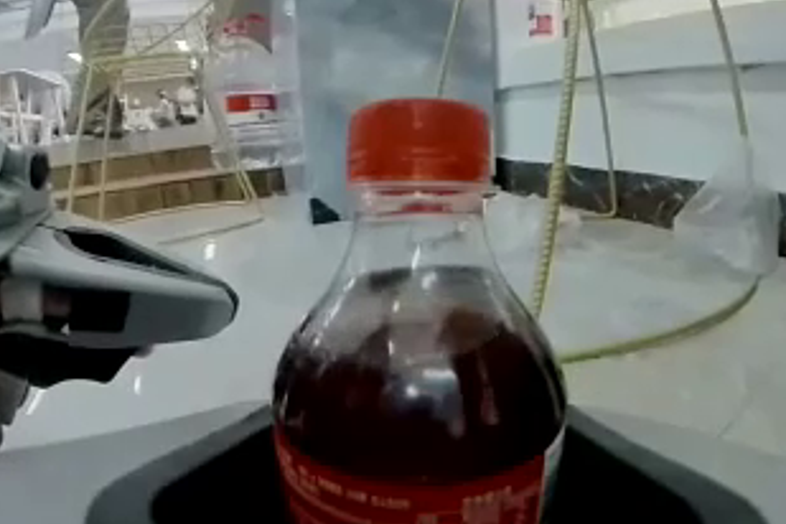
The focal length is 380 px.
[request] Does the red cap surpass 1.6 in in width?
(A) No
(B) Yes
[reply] A
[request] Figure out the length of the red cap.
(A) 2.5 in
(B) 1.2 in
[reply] B
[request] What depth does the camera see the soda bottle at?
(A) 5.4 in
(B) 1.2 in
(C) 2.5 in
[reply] C
